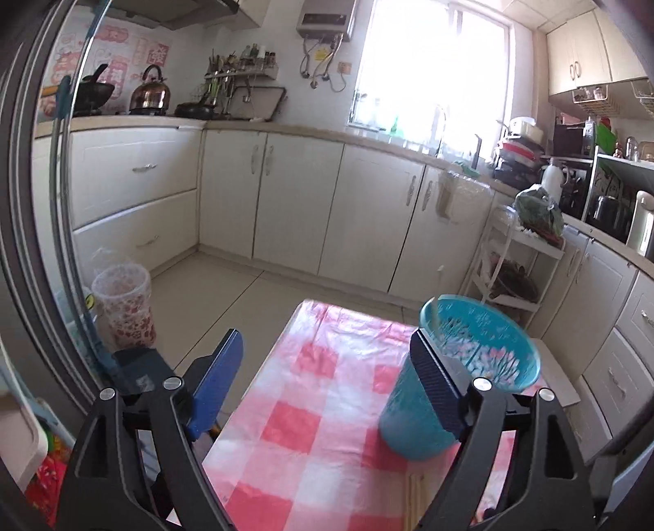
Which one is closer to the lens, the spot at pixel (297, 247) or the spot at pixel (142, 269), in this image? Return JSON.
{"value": "spot at pixel (142, 269)"}
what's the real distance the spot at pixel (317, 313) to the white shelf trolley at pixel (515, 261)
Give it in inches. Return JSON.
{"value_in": 43.1}
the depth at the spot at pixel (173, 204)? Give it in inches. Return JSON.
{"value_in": 40.8}
